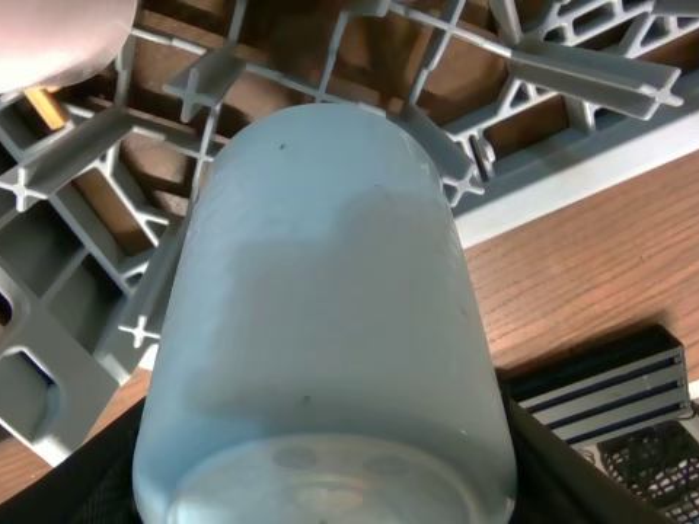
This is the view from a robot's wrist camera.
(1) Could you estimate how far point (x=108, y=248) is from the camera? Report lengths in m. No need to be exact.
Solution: roughly 0.22m
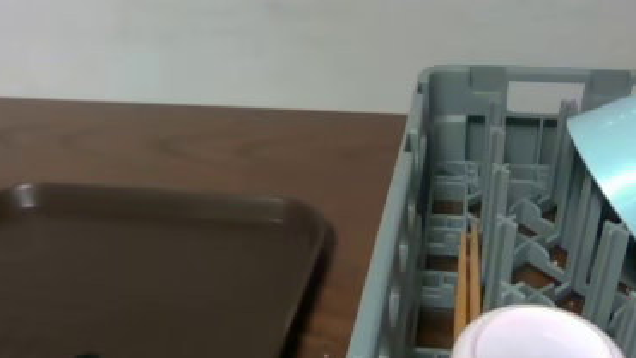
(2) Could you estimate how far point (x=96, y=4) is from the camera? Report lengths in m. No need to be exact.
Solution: roughly 0.66m
